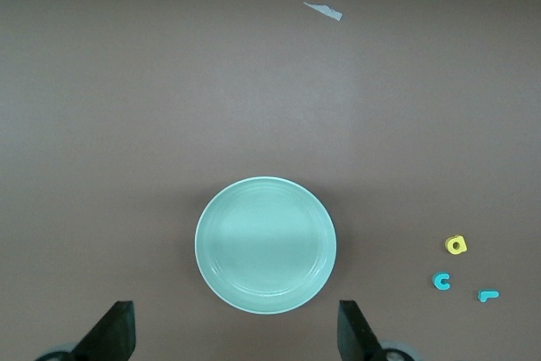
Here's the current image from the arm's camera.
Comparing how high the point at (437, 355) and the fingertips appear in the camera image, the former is lower.
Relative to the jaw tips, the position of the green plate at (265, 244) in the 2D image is higher.
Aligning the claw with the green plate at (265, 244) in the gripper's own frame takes 1.9 cm right and 6.4 cm down.
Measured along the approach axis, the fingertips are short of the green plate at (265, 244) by 33.4 cm.
